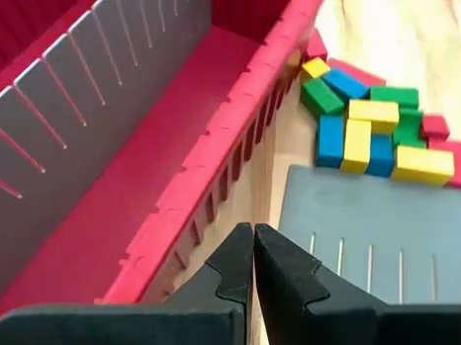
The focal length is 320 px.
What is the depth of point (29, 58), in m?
0.487
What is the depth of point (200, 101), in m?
0.435
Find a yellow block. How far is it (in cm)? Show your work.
Pixel: (423, 166)
Edge pixels: (395, 162), (453, 169)
Apparent size = sqrt((453 - 395)**2 + (169 - 162)**2) = 58 px
True size ~ 6.3 cm
Distance = focal length * true size / apparent size = 320 * 6.3 / 58 = 34.8 cm
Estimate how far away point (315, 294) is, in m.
0.061
